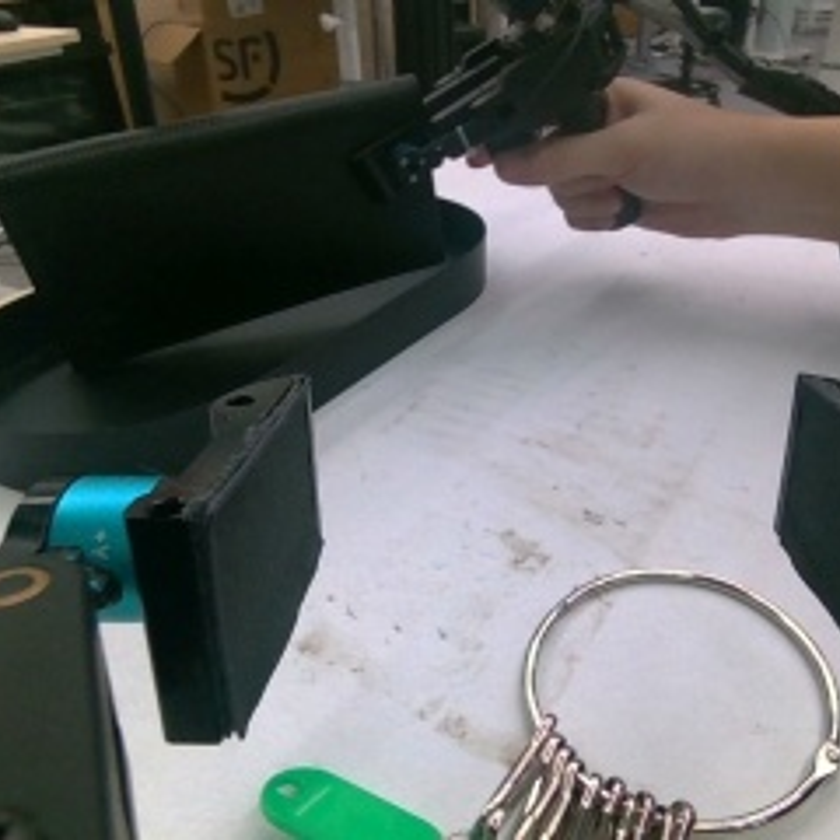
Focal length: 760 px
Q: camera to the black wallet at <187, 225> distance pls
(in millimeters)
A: 335mm
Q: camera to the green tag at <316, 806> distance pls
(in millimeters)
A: 180mm
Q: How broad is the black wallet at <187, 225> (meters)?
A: 0.091m
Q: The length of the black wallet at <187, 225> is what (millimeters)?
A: 181mm
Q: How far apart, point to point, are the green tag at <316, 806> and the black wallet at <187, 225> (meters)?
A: 0.253m
